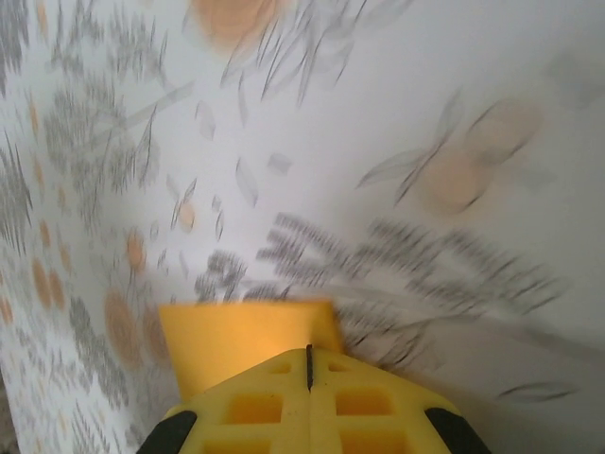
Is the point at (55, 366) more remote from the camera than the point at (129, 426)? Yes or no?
Yes.
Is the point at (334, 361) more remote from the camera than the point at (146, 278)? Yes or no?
No.
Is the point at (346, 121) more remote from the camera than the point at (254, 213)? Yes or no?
No.
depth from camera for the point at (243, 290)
Approx. 11.2 cm.
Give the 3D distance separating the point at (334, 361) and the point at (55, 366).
Approx. 31.5 cm.
